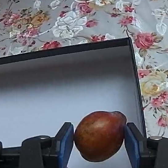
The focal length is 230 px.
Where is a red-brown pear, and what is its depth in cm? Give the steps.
Position in the image: (100, 135)
Edges: (99, 162), (100, 111)
Apparent size = √((100 − 99)² + (162 − 111)²) = 51 px
Physical size ≈ 2.9 cm
Depth = focal length × physical size ÷ apparent size = 230 × 2.9 ÷ 51 = 13.1 cm
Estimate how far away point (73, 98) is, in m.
0.23
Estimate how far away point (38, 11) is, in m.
0.30
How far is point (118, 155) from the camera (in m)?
0.21
